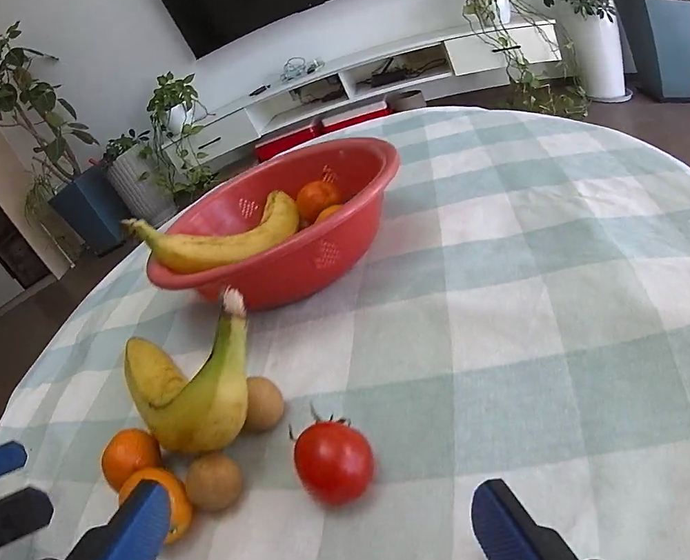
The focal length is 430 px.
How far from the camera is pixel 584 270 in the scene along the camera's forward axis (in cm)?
19.9

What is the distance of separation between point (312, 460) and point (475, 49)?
1.938 m

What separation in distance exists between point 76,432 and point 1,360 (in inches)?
108.74

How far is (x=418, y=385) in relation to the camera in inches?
7.15

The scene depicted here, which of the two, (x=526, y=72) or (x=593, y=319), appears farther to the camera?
(x=526, y=72)

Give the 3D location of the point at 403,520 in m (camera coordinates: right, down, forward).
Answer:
(0.022, 0.085, 0.134)

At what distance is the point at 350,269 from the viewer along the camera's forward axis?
0.276 meters

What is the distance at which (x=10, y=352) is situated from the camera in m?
2.085

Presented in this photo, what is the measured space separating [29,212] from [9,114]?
783mm

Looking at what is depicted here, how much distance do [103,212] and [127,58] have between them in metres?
0.987

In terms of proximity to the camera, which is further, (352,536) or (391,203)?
(391,203)

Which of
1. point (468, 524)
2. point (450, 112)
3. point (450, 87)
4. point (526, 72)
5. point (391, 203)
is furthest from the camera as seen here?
point (450, 87)

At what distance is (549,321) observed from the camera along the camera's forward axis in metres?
0.182

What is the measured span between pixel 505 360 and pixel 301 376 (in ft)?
0.337

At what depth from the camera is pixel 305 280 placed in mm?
245

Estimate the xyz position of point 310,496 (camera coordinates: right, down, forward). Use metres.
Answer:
(-0.013, 0.087, 0.155)

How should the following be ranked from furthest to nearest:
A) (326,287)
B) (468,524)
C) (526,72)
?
(526,72)
(326,287)
(468,524)

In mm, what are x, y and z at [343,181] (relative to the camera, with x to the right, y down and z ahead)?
(0, -81, 339)

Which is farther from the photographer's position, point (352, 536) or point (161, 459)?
point (161, 459)

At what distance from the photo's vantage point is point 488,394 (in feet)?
0.538

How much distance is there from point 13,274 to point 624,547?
389.2 cm

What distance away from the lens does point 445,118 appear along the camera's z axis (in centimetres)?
46.9

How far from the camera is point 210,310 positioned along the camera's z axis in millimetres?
308
